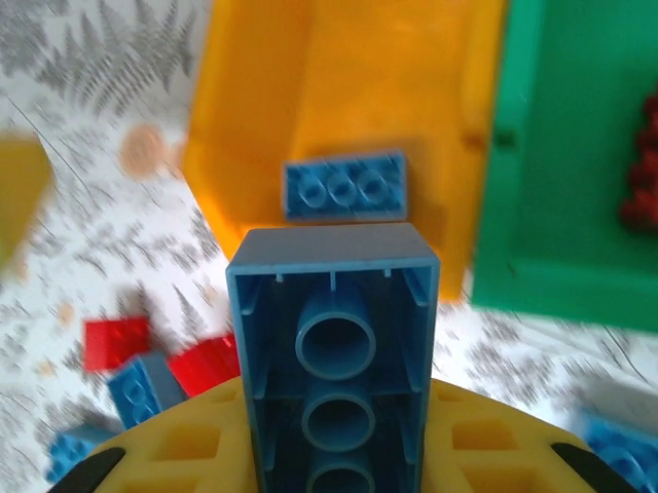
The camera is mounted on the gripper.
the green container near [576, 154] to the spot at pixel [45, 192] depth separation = 7.5 cm
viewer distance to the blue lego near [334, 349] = 7.6 cm
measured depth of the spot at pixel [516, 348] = 19.1 cm
